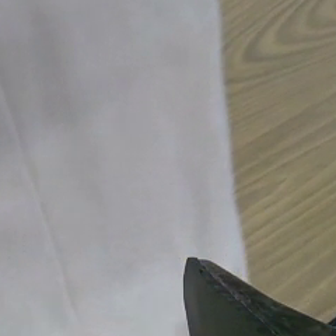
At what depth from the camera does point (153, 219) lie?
0.274m

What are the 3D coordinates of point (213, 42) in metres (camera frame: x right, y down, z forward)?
(0.020, -0.058, 0.270)

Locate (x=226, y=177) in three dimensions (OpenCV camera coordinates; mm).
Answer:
(29, 5, 292)

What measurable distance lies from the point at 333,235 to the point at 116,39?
0.187m

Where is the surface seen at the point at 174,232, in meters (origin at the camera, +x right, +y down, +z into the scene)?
(0.003, 0.033, 0.283)

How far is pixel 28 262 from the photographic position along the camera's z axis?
0.796 feet

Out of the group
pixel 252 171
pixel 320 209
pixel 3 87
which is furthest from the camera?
pixel 320 209

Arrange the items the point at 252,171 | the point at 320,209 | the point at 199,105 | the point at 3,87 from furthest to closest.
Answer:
the point at 320,209
the point at 252,171
the point at 199,105
the point at 3,87

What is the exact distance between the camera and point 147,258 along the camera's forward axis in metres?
0.278

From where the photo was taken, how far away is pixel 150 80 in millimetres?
256

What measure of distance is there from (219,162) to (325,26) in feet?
0.294

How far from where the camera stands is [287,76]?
29.9cm

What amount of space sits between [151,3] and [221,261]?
140 millimetres

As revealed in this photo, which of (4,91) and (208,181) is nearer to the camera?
(4,91)

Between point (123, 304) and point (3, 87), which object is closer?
point (3, 87)

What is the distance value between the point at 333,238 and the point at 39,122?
20.2cm

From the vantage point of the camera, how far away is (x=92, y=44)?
0.237 meters

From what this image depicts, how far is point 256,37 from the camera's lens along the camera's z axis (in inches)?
11.12

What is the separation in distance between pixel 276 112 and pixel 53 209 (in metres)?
0.129

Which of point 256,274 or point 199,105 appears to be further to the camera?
point 256,274

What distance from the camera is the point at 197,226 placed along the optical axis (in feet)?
0.952

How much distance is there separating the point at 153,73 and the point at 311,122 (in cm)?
10.4

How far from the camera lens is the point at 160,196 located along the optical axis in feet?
0.897
